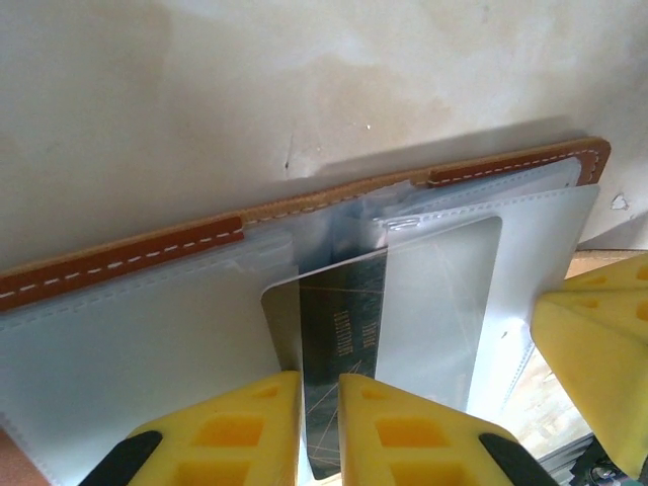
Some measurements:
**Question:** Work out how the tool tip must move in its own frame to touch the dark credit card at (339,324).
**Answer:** right: 0.004 m / up: 0.019 m / forward: 0.001 m

